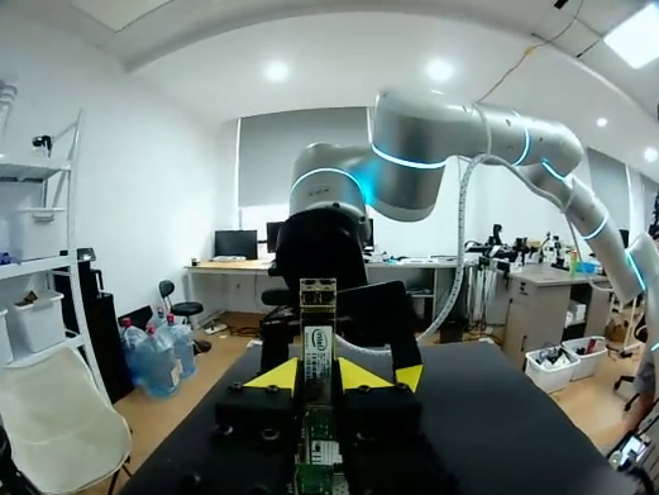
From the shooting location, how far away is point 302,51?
1.758 metres

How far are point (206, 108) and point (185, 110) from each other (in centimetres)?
29.2

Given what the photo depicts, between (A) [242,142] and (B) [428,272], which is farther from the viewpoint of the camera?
(A) [242,142]

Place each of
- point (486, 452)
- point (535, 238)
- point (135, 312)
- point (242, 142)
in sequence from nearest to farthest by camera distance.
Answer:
1. point (486, 452)
2. point (135, 312)
3. point (535, 238)
4. point (242, 142)

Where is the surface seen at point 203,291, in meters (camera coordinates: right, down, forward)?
(-1.519, 0.523, 2.917)

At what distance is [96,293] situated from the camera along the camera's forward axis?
4.140 ft

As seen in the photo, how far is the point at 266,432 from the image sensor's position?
2.55 inches

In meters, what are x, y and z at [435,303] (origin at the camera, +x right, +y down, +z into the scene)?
(1.141, 0.583, 2.647)

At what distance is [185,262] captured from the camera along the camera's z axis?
8.581ft

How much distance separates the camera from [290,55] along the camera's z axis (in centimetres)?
180.2

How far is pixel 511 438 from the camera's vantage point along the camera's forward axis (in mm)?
258

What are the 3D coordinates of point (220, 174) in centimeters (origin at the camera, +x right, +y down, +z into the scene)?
(-144.3, -99.8, 326.6)

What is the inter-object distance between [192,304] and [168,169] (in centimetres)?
140.3

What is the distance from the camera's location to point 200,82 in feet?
6.663

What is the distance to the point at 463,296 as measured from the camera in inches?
99.03

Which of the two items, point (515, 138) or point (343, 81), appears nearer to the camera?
point (515, 138)

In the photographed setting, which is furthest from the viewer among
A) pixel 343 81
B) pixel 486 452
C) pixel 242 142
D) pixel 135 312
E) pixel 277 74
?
pixel 242 142

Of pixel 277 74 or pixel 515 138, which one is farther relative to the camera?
pixel 277 74

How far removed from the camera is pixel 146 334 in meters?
1.453

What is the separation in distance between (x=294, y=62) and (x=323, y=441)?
2527mm

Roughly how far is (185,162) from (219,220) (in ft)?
3.201

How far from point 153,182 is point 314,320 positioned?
2681mm

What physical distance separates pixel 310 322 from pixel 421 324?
2.868 meters
